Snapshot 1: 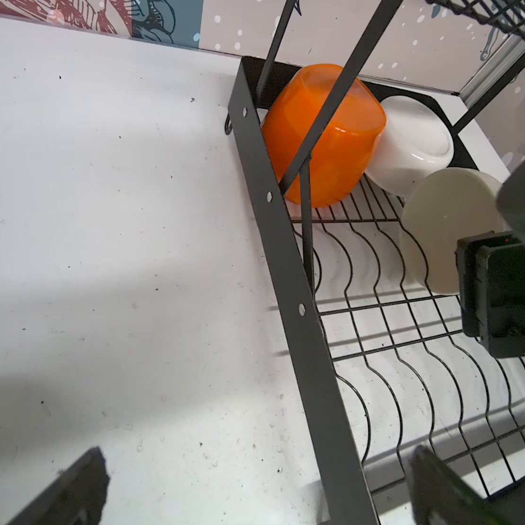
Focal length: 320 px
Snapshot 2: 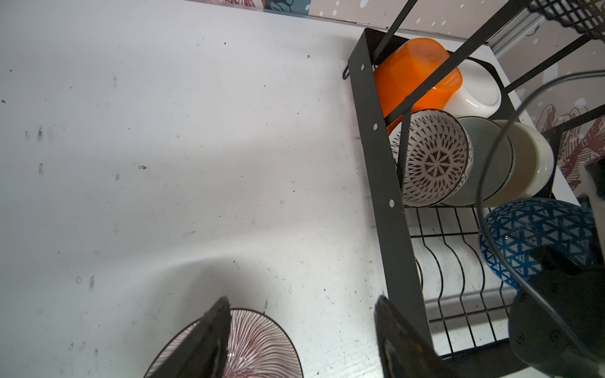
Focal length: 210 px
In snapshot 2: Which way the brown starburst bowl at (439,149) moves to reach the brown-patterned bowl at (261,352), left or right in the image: left.
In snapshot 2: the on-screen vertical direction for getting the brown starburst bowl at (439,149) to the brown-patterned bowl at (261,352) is down
